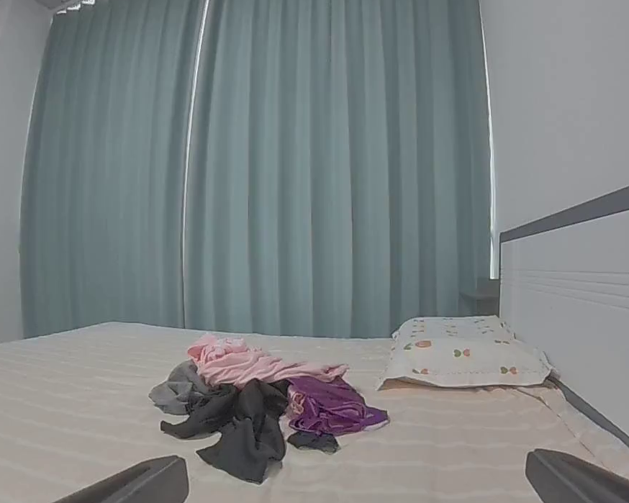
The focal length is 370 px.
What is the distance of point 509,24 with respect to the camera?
4.087 feet

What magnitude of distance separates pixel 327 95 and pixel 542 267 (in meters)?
1.495

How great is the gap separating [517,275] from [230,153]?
5.385 feet

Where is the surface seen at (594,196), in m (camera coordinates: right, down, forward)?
(0.581, -0.124, 0.652)

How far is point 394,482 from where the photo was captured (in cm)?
47.0

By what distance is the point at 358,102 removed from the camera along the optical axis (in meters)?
1.941

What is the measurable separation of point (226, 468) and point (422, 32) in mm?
2192

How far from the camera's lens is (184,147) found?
2181 mm

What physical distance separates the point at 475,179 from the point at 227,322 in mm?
1558

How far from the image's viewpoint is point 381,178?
189.8 cm

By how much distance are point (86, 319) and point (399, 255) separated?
2.126 metres

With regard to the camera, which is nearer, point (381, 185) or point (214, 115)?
point (381, 185)

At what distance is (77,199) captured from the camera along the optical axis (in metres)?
2.413

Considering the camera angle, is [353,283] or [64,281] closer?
[353,283]

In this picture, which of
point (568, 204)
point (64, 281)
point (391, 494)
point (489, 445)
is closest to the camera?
point (391, 494)

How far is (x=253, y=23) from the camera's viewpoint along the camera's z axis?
2.118 metres

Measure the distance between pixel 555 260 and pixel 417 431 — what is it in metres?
0.589

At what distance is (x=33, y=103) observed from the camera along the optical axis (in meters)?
2.600

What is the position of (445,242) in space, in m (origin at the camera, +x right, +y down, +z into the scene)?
(0.664, -0.048, 1.828)

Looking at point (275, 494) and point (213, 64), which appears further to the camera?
point (213, 64)

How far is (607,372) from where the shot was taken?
1.796ft

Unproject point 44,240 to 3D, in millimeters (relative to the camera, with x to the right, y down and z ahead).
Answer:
(-2038, -106, 2494)

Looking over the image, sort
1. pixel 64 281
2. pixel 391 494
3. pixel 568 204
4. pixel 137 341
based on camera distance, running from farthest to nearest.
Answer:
pixel 64 281 → pixel 137 341 → pixel 568 204 → pixel 391 494
